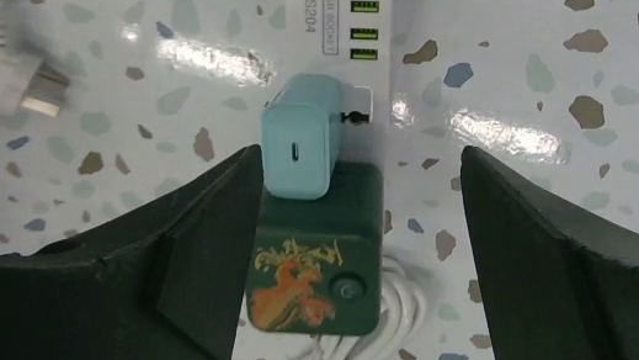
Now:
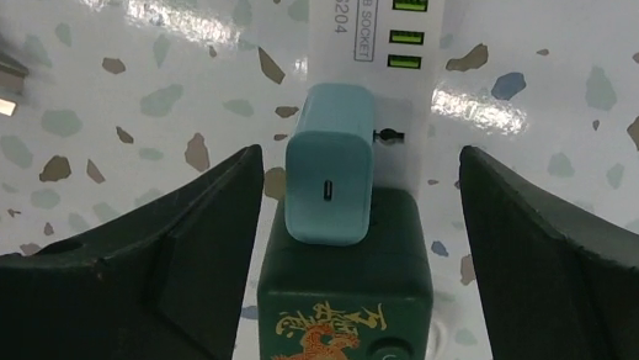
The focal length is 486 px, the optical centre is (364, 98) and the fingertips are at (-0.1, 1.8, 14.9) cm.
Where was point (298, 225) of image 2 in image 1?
[273, 182]
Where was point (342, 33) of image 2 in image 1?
[312, 32]
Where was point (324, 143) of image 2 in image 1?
[291, 114]
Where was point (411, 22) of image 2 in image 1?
[367, 21]
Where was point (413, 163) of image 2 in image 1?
[378, 141]
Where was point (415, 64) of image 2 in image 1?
[373, 56]
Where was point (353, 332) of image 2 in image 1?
[316, 266]
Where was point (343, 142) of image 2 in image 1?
[306, 112]
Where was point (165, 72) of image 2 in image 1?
[175, 76]
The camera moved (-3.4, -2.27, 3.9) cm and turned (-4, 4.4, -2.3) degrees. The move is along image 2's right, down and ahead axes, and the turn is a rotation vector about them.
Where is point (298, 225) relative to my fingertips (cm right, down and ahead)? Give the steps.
Match in image 1: (273, 182)
Lens distortion: small
Without the rotation = (273, 182) rotated by (4, -4.4, 2.3) degrees = (232, 144)
Shift in y = 144 - 225 = -81 px
Pixels from centre = 144 - 98 = 46 px
Depth = (focal length * move down - pixels from centre * move ahead) / shift = (486 * (-2.27) - 46 * 3.9) / (-81) = (-1103.22 - 179.4) / (-81) = -1282.62 / (-81) = 15.8 cm
Right of the camera = (x - centre x) * depth / focal length = (298 - 364) * 15.8 / 486 = -2.1 cm
Down from the camera = (y - centre y) * depth / focal length = (225 - 98) * 15.8 / 486 = 4.1 cm
Offset = (right, down, depth) - fingertips = (-2.1, 4.1, 15.8) - (-0.1, 1.8, 14.9) = (-2.0, 2.3, 0.9) cm
Between the fingers? no
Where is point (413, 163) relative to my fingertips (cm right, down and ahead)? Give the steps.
Match in image 1: (378, 141)
Lens distortion: small
Without the rotation = (378, 141) rotated by (4, -4.4, 2.3) degrees = (340, 107)
Shift in x = 340 - 413 = -73 px
Pixels from centre = 340 - 364 = -24 px
Depth = (focal length * move right - pixels from centre * move ahead) / shift = (486 * (-3.4) - (-24) * 3.9) / (-73) = (-1652.4 - (-93.6)) / (-73) = -1558.8 / (-73) = 21.4 cm
Right of the camera = (x - centre x) * depth / focal length = (413 - 364) * 21.4 / 486 = 2.2 cm
Down from the camera = (y - centre y) * depth / focal length = (163 - 98) * 21.4 / 486 = 2.9 cm
Offset = (right, down, depth) - fingertips = (2.2, 2.9, 21.4) - (-0.1, 1.8, 14.9) = (2.3, 1.1, 6.5) cm
Between the fingers? no
